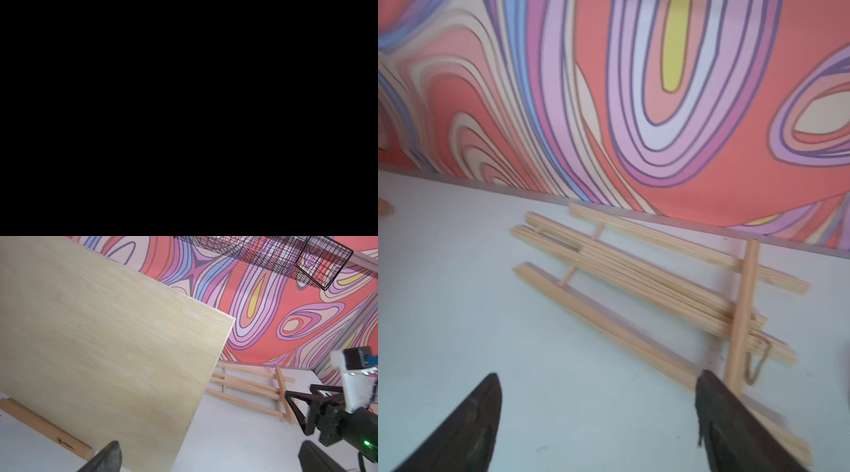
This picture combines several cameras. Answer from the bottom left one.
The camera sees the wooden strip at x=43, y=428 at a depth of 14.3 in.
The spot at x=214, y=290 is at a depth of 22.5 in.
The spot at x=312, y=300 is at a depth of 24.5 in.
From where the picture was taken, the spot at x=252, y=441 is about 19.1 in away.
